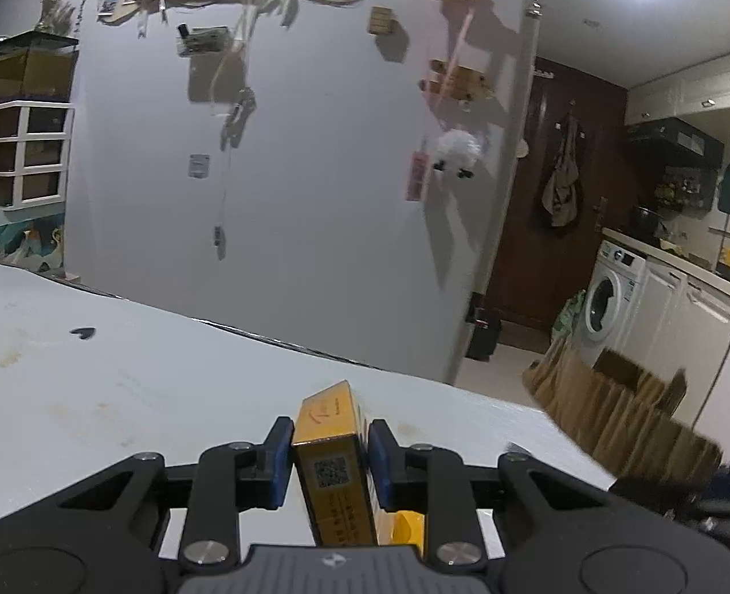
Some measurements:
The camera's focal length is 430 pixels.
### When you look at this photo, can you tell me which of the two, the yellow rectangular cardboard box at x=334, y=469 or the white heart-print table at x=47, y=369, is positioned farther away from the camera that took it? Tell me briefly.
Farther: the white heart-print table

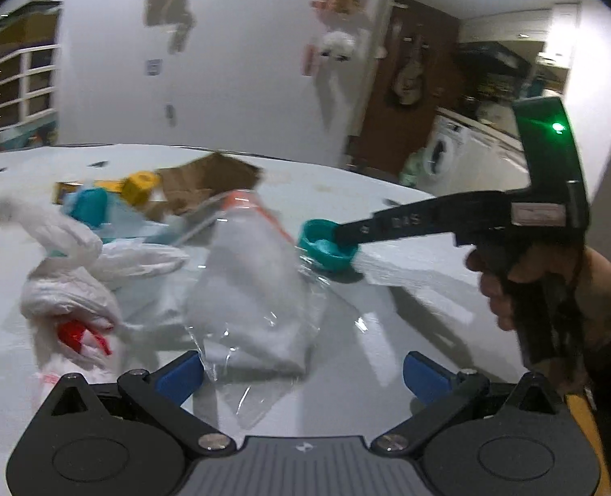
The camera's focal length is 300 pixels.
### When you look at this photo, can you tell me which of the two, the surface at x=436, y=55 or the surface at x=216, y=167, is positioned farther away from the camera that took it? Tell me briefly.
Farther: the surface at x=436, y=55

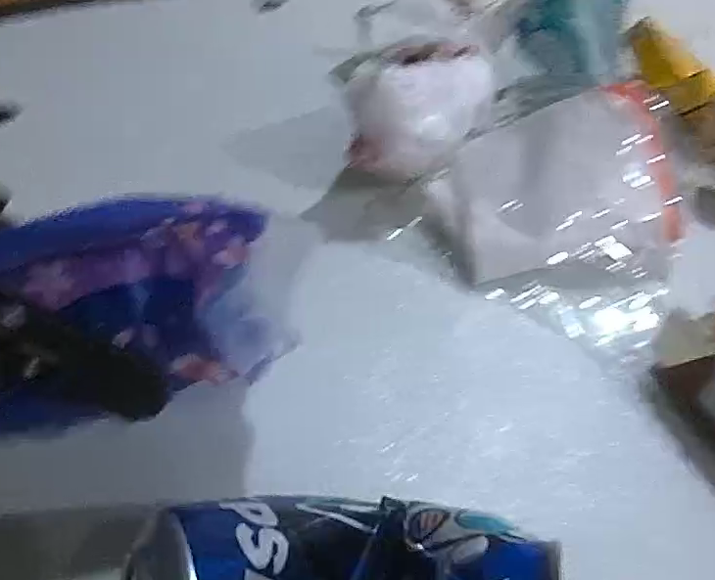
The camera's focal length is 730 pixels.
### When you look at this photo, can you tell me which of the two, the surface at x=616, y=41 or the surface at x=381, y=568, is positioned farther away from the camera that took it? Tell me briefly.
Farther: the surface at x=616, y=41

